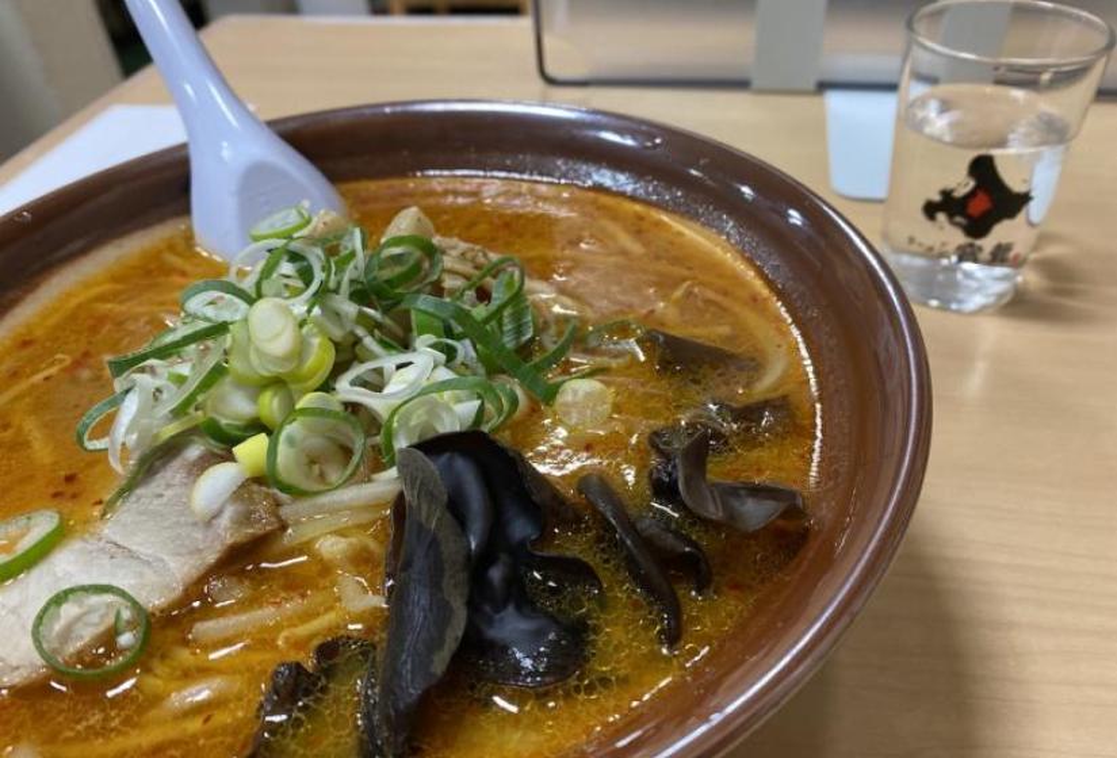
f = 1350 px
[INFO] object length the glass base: 4.1 cm
